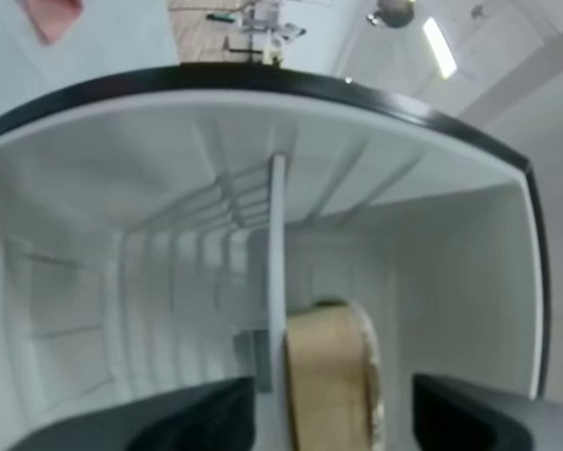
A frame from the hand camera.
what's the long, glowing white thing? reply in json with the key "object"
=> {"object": "ceiling light"}
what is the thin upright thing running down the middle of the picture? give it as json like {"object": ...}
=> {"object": "white divider"}
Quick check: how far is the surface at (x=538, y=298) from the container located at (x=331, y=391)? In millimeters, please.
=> 173 mm
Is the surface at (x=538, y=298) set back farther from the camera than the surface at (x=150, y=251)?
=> nope
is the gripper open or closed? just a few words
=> it's open
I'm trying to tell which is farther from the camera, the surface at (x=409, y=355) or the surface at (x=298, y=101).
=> the surface at (x=409, y=355)
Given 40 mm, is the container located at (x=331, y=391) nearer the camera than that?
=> nope
